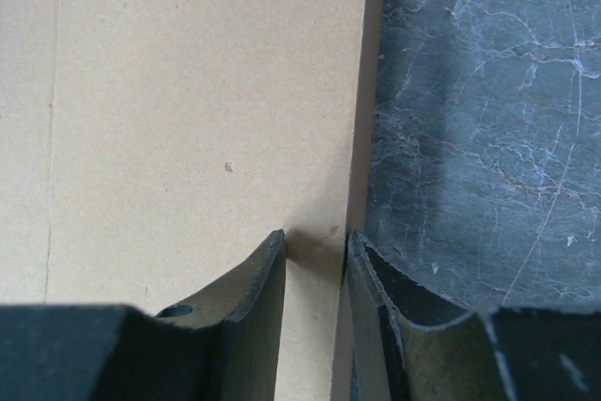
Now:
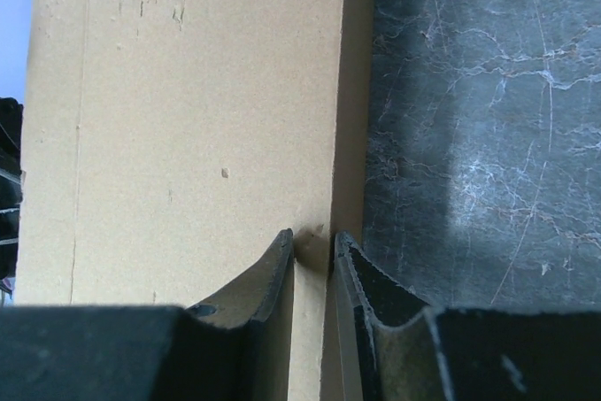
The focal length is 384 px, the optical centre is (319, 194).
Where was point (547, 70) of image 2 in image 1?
[577, 59]
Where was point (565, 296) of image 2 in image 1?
[588, 263]
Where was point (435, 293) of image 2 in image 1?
[459, 267]
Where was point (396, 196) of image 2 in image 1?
[417, 174]
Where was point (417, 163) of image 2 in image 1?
[441, 141]
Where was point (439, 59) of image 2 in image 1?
[466, 39]
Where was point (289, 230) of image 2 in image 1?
moved
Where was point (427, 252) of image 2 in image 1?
[451, 229]
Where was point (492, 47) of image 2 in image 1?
[523, 32]
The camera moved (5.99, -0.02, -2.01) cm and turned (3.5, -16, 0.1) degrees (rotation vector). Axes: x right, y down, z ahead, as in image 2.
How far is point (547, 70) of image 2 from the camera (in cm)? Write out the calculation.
In image 1: (577, 59)
Lens distortion: small
With the camera's turn undone = (577, 59) rotated by (-3.5, 16, -0.1) degrees = (765, 50)
Parallax in x = 765 - 547 = 218 px
Pixels from centre = 765 - 319 = 446 px
Depth = (focal length · move right - pixels from centre · move ahead) / parallax = (384 · 5.99 - 446 · (-2.01)) / 218 = (2300.16 - (-896.46)) / 218 = 3196.62 / 218 = 14.7 cm
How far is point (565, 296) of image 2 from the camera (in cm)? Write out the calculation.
In image 1: (588, 263)
Lens distortion: small
With the camera's turn undone = (588, 263) rotated by (-3.5, 16, -0.1) degrees = (801, 312)
Parallax in x = 801 - 565 = 236 px
Pixels from centre = 801 - 319 = 482 px
Depth = (focal length · move right - pixels from centre · move ahead) / parallax = (384 · 5.99 - 482 · (-2.01)) / 236 = (2300.16 - (-968.82)) / 236 = 3268.98 / 236 = 13.9 cm
